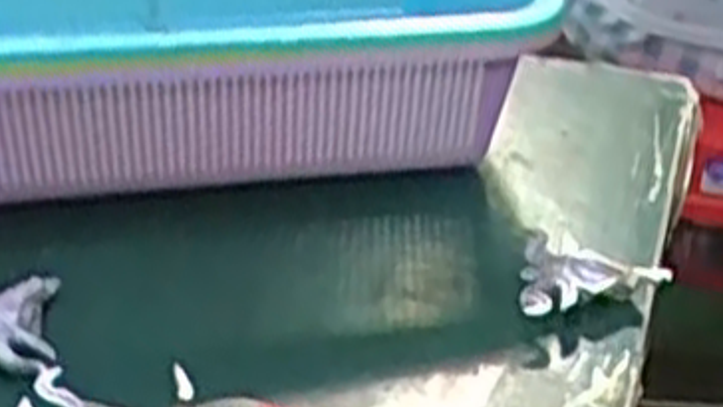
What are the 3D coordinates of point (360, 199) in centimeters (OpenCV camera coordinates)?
(0.0, -0.2, 59.2)

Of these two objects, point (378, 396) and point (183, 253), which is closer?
point (378, 396)

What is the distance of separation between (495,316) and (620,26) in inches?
28.21

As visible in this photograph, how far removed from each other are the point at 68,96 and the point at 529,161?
0.650ft

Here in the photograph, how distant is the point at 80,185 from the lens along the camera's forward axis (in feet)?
1.874

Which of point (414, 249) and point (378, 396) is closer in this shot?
point (378, 396)

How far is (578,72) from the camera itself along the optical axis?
0.704m

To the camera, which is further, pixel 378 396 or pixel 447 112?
pixel 447 112

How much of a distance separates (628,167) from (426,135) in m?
0.095

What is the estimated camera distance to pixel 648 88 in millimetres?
676

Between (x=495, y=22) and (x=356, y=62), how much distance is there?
2.26 inches

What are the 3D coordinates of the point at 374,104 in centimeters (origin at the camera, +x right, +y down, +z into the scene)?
(0.5, -3.9, 56.6)

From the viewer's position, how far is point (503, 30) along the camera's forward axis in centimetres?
54.2

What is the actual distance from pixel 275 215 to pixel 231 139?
0.036m

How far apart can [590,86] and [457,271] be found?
0.173 meters

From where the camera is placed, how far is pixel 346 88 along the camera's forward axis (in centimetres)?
55.7

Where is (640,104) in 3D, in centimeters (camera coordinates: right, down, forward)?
(13.2, -4.7, 67.1)

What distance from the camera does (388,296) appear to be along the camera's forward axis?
20.93 inches

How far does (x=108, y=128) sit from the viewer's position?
549 millimetres

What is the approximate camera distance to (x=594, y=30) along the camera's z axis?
1225mm

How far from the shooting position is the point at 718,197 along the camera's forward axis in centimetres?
122.5
